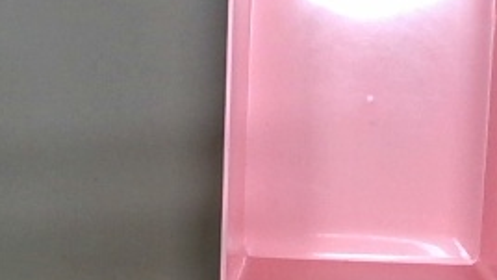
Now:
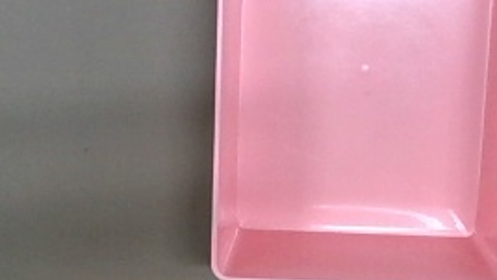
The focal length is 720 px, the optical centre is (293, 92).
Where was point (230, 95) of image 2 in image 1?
[239, 125]
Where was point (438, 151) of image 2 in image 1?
[442, 179]
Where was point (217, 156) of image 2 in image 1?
[227, 185]
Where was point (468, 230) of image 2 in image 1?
[472, 258]
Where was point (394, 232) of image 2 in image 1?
[399, 260]
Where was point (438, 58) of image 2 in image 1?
[441, 89]
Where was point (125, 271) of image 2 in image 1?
out of view
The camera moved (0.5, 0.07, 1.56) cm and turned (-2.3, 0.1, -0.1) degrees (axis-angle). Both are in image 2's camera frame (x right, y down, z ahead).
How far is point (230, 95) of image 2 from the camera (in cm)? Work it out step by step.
Match in image 1: (239, 125)
Lens distortion: small
Without the rotation = (239, 125) rotated by (2.3, -0.1, 0.1) degrees = (238, 96)
Shift in x = 238 - 230 = 8 px, too small to triangulate
Depth by eye: about 62.1 cm
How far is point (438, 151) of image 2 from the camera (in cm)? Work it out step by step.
Match in image 1: (442, 179)
Lens distortion: small
Without the rotation = (442, 179) rotated by (2.3, -0.1, 0.1) degrees = (440, 150)
Shift in x = 440 - 438 = 2 px, too small to triangulate
Depth by eye: about 64.9 cm
